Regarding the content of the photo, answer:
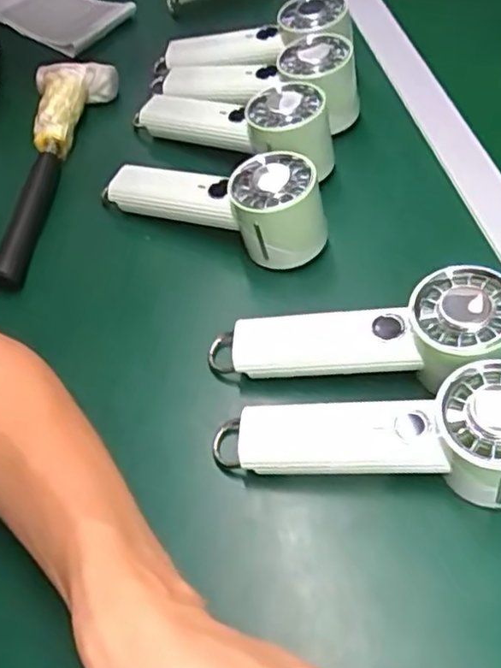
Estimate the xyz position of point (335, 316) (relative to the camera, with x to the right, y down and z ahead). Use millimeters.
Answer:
(55, -12, 412)

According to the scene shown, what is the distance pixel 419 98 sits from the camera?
61.2 cm

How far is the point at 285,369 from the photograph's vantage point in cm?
41.3

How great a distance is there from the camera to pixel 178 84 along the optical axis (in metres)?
0.572

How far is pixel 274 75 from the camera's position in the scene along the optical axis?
53.2cm

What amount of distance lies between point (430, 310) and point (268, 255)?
5.25 inches

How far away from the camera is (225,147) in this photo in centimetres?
53.7

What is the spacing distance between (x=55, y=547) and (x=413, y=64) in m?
0.575

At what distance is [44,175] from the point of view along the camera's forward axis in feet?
1.799

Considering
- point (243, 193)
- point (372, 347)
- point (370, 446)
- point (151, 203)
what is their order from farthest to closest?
1. point (151, 203)
2. point (243, 193)
3. point (372, 347)
4. point (370, 446)

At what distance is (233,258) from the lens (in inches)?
19.17

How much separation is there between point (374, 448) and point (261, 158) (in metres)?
0.223

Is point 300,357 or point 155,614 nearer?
point 155,614

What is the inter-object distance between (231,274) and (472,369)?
202mm

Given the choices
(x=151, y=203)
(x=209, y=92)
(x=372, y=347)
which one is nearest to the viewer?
(x=372, y=347)

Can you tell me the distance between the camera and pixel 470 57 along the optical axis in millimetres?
1199

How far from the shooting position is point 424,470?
35.7 centimetres

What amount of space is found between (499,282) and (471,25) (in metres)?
0.965

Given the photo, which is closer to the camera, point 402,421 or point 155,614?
point 155,614

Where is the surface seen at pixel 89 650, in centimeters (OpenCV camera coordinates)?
(-5.5, 10.7, 21.8)

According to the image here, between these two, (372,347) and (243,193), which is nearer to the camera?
(372,347)

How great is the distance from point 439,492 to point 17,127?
0.579 metres

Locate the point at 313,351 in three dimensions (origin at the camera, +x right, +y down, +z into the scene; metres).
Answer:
(0.040, 0.011, 0.406)
